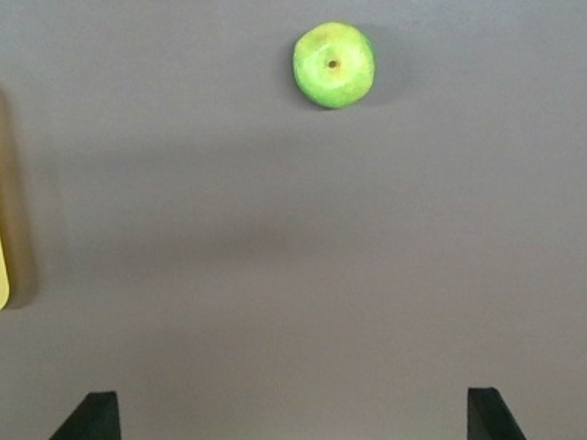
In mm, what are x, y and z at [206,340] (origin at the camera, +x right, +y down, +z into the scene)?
(-99, 138, 696)

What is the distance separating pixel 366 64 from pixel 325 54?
39 millimetres

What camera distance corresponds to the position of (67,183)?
652 mm

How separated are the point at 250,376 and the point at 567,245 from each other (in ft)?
1.277

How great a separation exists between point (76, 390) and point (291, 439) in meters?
0.262

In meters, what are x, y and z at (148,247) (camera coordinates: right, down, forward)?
(-0.159, 0.029, 0.667)

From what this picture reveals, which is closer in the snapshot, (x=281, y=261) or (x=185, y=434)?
(x=281, y=261)

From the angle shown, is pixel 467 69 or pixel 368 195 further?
pixel 368 195

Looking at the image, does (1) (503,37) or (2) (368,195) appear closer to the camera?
(1) (503,37)

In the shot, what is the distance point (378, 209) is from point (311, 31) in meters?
0.202

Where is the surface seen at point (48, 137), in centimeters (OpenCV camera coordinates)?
(-26.0, -8.8, 63.9)

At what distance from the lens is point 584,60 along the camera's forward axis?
22.39 inches

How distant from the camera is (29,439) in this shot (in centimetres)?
75.3

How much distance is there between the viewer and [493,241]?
63.3 centimetres

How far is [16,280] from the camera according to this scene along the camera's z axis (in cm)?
69.2

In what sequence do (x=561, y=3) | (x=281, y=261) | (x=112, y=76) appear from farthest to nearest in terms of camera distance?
(x=281, y=261) > (x=112, y=76) > (x=561, y=3)

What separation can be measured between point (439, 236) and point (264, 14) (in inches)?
11.72

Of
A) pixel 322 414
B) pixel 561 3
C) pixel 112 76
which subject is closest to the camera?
pixel 561 3

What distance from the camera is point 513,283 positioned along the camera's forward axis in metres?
0.646

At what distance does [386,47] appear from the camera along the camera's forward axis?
22.91 inches

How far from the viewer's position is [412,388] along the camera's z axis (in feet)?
2.275

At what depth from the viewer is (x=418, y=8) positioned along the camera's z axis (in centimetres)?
56.8

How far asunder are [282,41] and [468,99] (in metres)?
0.199
